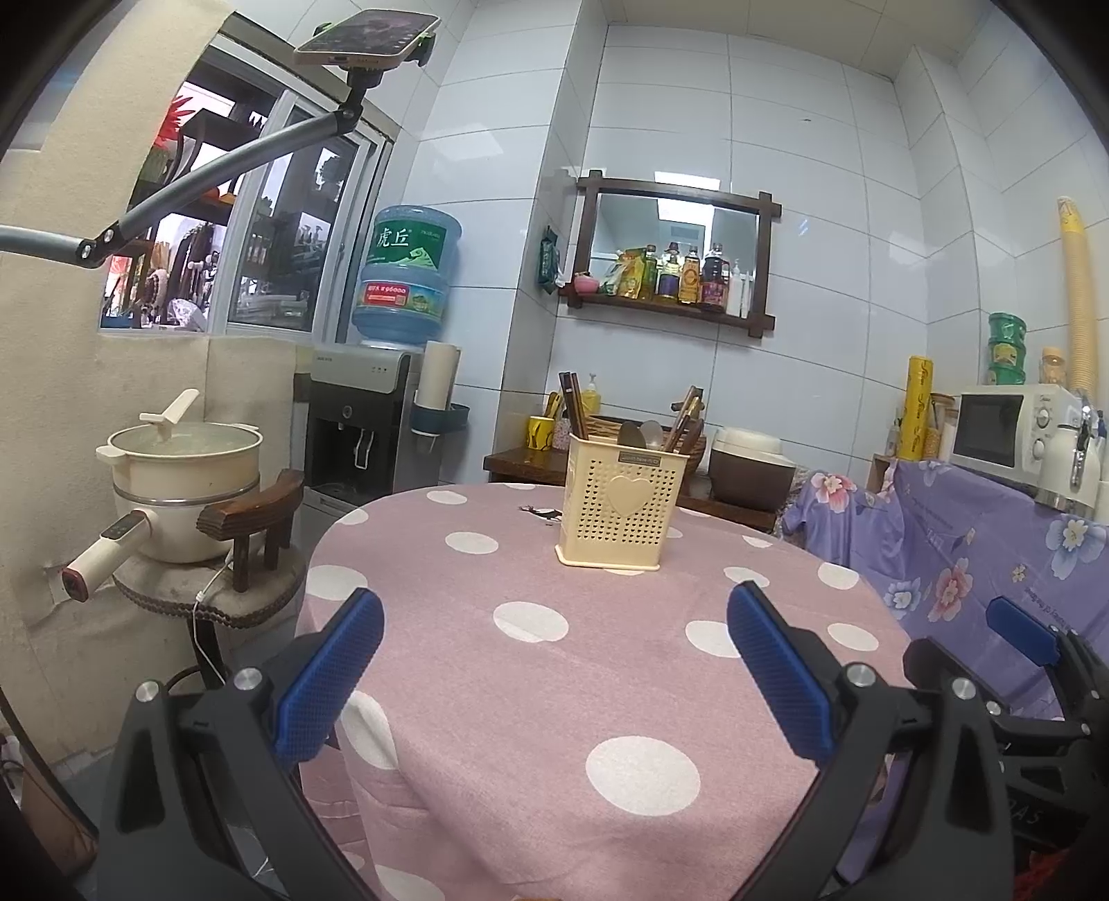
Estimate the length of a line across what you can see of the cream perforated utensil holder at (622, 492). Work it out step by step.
Physical size ≈ 13.4 cm
Edges: (563, 500), (669, 516)
Size in pixels = √((669 − 563)² + (516 − 500)²) = 107 px
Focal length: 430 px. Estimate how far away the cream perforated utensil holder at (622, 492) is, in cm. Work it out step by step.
Depth = focal length × physical size / size in pixels = 430 × 13.4 / 107 = 53.9 cm
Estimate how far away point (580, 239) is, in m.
1.426
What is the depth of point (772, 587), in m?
0.505
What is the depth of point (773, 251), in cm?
126.3
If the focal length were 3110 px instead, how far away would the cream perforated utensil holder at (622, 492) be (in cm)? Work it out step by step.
Depth = focal length × physical size / size in pixels = 3110 × 13.4 / 107 = 389.5 cm
